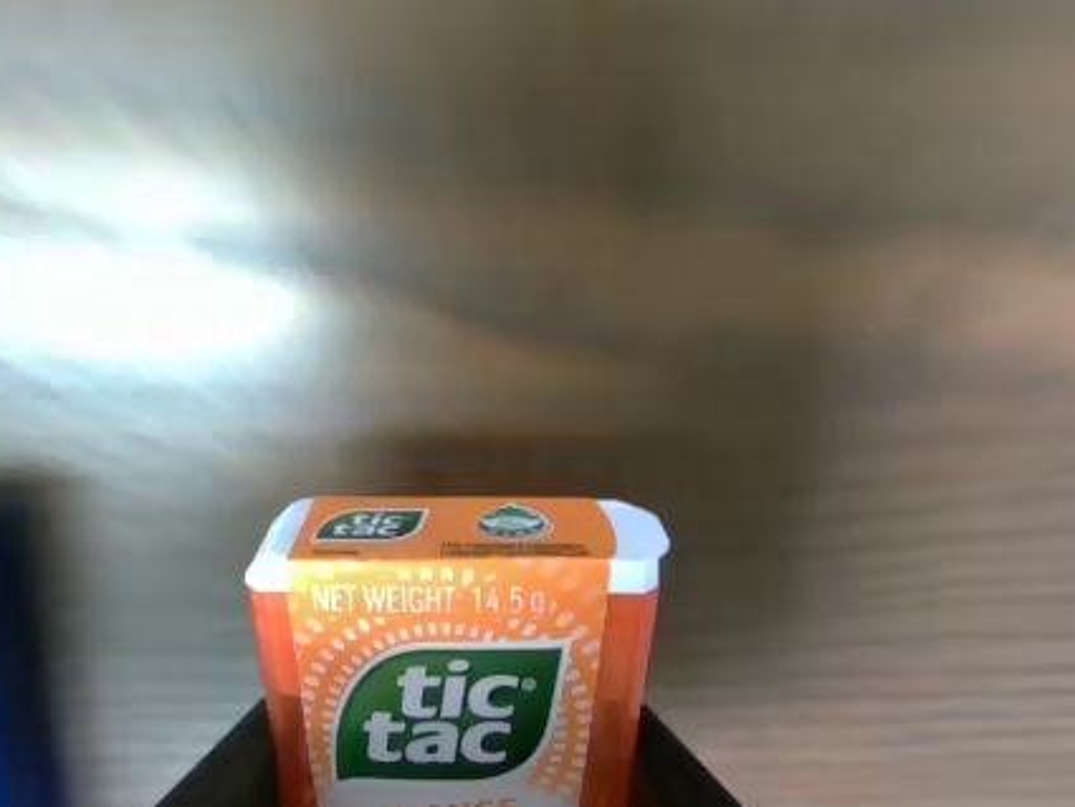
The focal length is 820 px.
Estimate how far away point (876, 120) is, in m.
0.111
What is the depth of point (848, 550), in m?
0.126
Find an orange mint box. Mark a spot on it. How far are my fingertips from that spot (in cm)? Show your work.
Where the fingertips would meet: at (439, 756), depth ≈ 9.6 cm
Orange mint box: at (451, 610), depth ≈ 7.3 cm
Forward = object depth − fingertip depth = 7.3 − 9.6 = -2.3 cm
Right of the fingertips ≈ 0.1 cm
Down from the fingertips ≈ -2.2 cm
Total distance = √(forward² + right² + down²) = √((-2.3)² + 0.1² + (-2.2)²) = 3.2 cm
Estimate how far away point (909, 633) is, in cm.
13.0
